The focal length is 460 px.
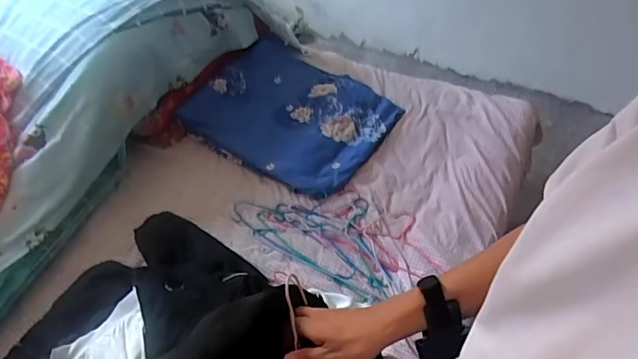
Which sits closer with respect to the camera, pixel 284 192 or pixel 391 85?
pixel 284 192

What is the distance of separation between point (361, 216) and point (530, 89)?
1.74 meters

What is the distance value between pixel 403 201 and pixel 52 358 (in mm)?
954

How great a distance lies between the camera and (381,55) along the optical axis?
2.75 metres

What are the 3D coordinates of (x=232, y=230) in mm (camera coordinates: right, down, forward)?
(-240, 143, 1274)

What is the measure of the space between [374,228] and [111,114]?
31.54 inches

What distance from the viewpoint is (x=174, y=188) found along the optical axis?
1.32 metres

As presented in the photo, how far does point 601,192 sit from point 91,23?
1.33 m

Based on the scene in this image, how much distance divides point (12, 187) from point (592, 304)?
1.24 m

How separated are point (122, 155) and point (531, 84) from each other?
2202 millimetres

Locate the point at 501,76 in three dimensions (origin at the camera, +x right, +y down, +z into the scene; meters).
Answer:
(1.037, -0.584, 2.610)

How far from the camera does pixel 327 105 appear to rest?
1559mm

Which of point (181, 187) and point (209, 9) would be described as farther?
point (209, 9)

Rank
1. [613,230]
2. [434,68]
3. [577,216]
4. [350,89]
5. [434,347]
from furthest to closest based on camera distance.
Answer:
1. [434,68]
2. [350,89]
3. [434,347]
4. [577,216]
5. [613,230]

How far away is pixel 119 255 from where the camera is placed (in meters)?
1.24

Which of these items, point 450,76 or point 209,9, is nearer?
point 209,9

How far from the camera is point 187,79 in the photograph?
144.7 centimetres

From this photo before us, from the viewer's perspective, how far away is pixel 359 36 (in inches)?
106.66

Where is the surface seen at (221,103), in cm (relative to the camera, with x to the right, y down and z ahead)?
(-32.5, -25.2, 152.8)

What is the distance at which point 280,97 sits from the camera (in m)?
1.55

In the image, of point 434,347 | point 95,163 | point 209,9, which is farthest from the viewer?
point 209,9

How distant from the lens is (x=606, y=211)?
271 millimetres

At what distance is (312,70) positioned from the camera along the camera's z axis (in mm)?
1640
